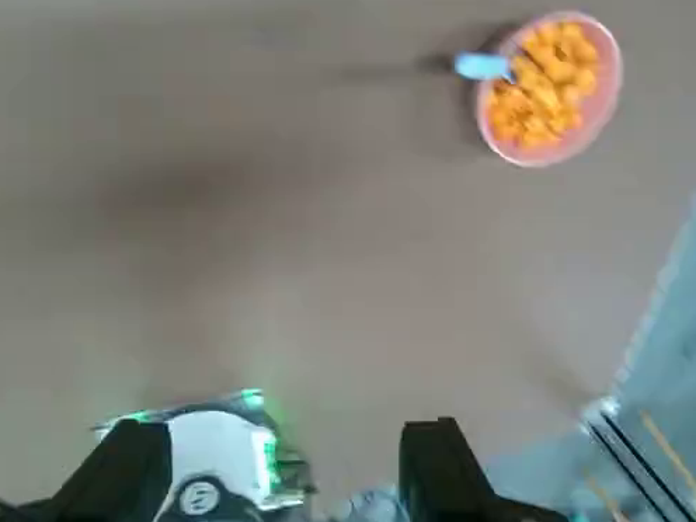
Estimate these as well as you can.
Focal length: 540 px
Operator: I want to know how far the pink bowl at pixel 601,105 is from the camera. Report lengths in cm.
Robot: 51.2 cm
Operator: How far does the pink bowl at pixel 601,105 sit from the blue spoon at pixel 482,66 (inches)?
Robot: 5.6 in
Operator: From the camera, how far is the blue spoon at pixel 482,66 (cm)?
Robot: 44.7 cm
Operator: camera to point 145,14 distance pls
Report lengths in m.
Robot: 0.404 m
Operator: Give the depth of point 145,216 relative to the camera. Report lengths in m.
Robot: 0.496 m
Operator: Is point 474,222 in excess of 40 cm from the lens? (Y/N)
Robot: Y
